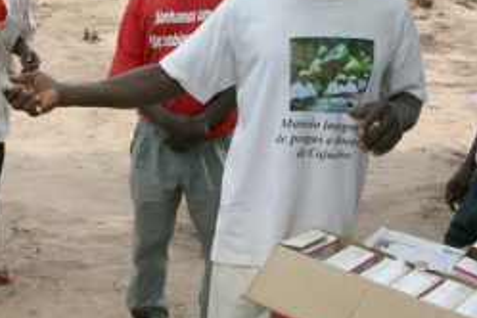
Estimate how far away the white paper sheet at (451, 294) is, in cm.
164.3
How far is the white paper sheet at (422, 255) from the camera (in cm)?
196.8
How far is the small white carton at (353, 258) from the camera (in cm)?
178.8
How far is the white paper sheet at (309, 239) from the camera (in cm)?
181.3
